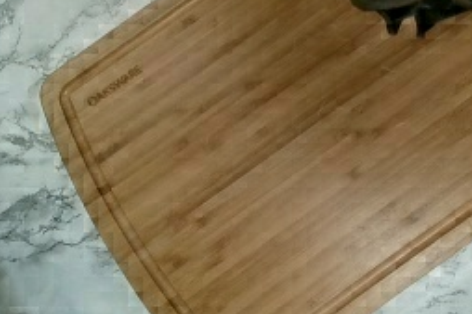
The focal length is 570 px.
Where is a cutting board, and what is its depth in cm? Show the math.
Position in the image: (314, 157)
Edge pixels: (117, 261), (457, 17)
Span in pixels = √((457 − 117)² + (261 − 17)²) = 418 px
Real span ≈ 32.0 cm
Distance = focal length × real span / span in pixels = 570 × 32.0 / 418 = 43.6 cm
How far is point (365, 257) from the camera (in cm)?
42.1
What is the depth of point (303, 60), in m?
0.447
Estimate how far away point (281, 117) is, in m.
0.442
